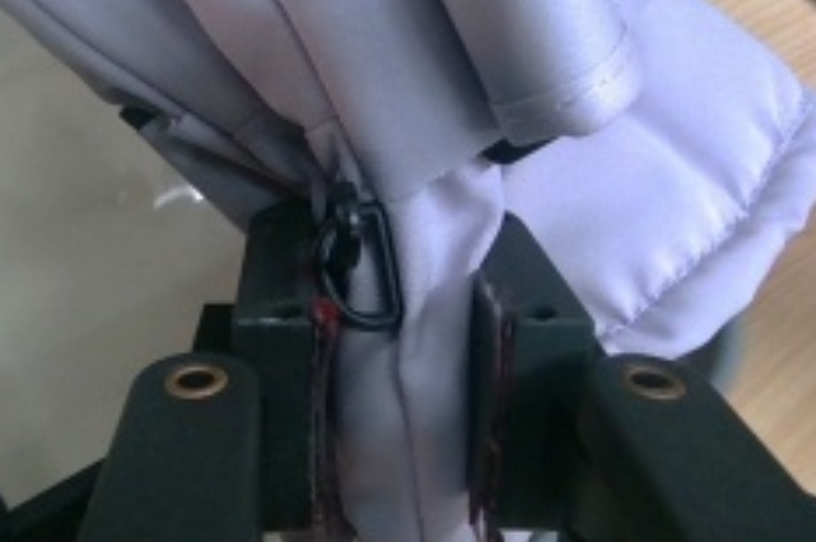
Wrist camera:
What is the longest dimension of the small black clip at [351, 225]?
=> Roughly 1.7 centimetres.
